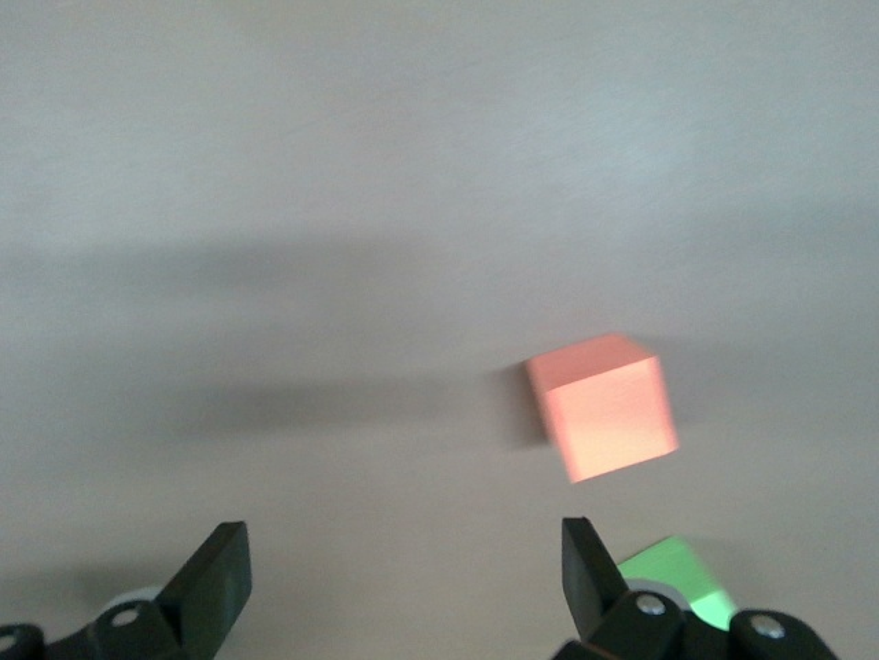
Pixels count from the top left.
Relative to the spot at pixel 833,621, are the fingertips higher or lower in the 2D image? higher
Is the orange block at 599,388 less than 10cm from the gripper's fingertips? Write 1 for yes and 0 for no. 0
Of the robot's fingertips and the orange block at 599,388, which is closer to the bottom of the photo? the robot's fingertips
